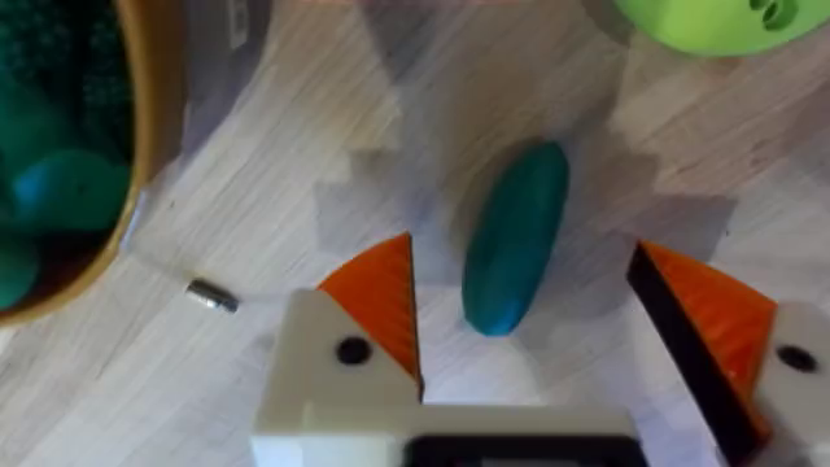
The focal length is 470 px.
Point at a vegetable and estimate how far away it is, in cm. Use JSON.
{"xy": [515, 239], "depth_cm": 17.7}
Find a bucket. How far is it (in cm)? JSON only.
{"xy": [96, 155], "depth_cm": 10.0}
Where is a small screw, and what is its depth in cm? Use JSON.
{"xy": [212, 297], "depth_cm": 22.7}
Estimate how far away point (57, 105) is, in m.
0.098
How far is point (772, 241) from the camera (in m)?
0.211
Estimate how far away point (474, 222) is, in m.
0.207
